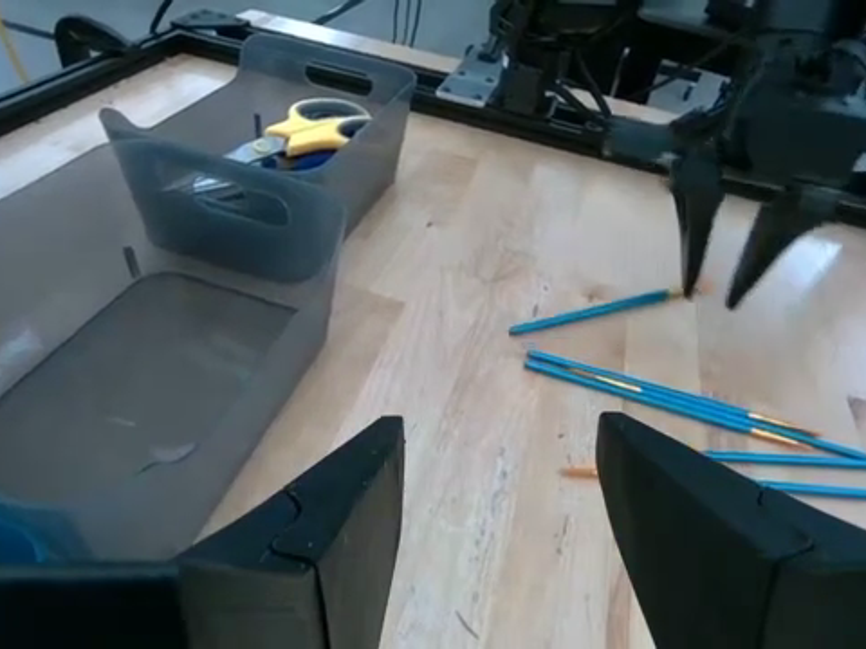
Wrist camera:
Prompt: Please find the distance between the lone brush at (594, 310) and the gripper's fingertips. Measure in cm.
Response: 29

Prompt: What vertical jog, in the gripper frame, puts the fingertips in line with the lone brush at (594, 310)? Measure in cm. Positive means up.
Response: -6

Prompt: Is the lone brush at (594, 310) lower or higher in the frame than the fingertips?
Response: higher

